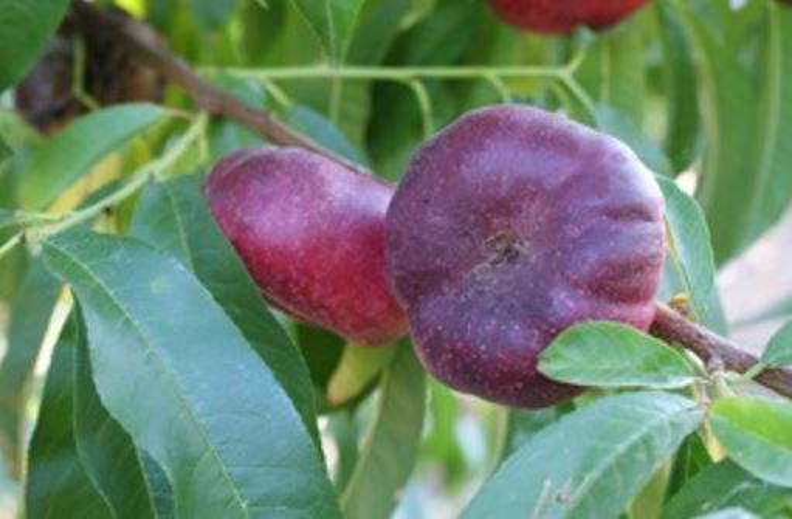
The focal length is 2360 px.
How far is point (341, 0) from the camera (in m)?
0.52
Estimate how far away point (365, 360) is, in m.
0.65
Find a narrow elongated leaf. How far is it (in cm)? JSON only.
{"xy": [223, 278], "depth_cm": 55.6}
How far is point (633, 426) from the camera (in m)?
0.46
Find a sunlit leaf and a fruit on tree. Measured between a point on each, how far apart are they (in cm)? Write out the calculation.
Sunlit leaf: pixel (614, 358), depth ≈ 48.4 cm
Fruit on tree: pixel (519, 245), depth ≈ 52.4 cm
Difference across the image ≈ 2.9 cm
Depth difference = 52.4 - 48.4 = 4.0 cm
Straight-line distance = sqrt(difference across the image^2 + depth difference^2) = sqrt(2.9^2 + 4.0^2) = 4.9 cm
